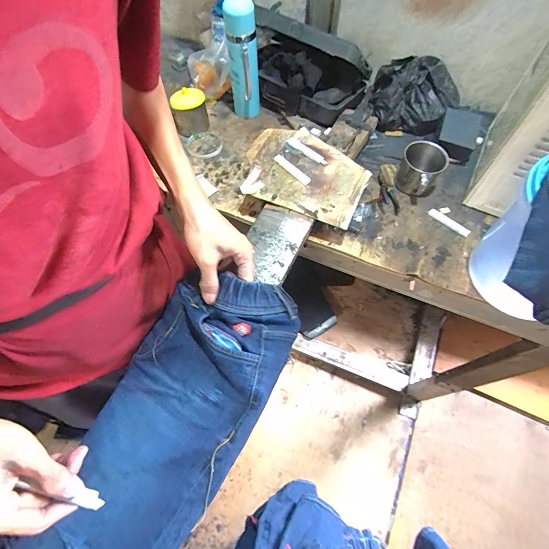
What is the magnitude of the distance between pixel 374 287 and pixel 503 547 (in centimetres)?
98.3

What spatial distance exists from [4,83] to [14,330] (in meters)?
0.249

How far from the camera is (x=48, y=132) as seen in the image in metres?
0.209

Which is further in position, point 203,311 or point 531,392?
point 531,392

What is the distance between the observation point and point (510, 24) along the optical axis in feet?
2.067

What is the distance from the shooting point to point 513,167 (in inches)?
21.26

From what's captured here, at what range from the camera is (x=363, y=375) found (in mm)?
1260

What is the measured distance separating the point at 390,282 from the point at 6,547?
2.949 feet

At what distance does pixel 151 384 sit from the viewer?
1.458 ft

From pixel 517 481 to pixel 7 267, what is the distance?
1598 mm

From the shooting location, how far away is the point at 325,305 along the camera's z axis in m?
1.367

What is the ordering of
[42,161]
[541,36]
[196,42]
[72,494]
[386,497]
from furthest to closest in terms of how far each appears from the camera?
[386,497] → [196,42] → [541,36] → [72,494] → [42,161]

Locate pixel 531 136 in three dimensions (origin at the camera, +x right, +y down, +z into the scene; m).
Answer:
(0.407, -0.219, 0.502)

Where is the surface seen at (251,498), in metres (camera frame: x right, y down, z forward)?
(-0.083, 0.806, 1.140)

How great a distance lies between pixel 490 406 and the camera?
1.235 m

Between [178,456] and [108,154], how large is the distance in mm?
356

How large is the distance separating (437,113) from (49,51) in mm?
732

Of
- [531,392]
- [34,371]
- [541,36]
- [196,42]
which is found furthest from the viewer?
[531,392]

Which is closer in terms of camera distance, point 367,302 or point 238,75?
point 238,75

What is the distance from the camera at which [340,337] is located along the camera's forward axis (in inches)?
52.39

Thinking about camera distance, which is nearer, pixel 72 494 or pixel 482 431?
pixel 72 494

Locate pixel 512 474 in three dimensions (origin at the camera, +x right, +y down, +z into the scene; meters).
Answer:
(0.865, 0.728, 1.152)

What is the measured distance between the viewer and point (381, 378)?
1.249 meters
